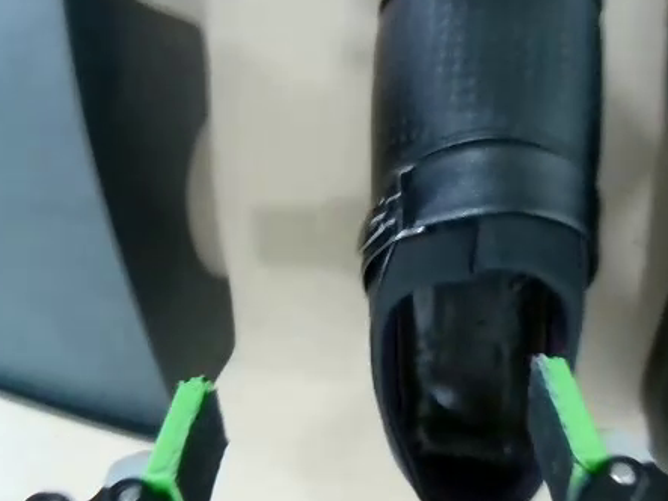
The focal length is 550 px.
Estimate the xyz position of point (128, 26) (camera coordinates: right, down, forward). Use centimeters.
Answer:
(-7.6, -8.2, 18.0)

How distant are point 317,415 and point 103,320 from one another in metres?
0.130

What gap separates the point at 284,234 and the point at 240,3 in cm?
11.2

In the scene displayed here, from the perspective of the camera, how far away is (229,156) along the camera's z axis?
25.7 centimetres

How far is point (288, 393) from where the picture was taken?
0.952 feet

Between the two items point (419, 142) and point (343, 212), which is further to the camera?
point (343, 212)

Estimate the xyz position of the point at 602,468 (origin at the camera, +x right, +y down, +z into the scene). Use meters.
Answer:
(0.049, 0.040, 0.087)

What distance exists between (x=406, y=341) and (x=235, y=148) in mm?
130

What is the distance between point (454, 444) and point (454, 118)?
115 millimetres

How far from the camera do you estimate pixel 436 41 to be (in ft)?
0.567

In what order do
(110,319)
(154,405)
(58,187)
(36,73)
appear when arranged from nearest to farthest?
(36,73) → (58,187) → (110,319) → (154,405)

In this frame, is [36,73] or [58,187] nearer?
[36,73]

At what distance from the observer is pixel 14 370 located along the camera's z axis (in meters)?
0.260

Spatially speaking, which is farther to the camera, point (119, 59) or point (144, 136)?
point (144, 136)

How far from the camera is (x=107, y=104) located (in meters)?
0.176

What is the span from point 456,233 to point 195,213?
0.520 feet

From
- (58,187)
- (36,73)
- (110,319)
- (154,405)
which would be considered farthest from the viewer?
(154,405)

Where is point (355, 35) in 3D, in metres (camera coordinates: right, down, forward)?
(0.008, -0.094, 0.226)

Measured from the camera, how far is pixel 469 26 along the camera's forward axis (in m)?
0.167

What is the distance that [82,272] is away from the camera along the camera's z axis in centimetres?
20.3

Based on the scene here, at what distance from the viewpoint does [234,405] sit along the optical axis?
0.991 ft

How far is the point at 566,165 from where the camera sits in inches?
5.97

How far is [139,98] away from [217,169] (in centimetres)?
7.1
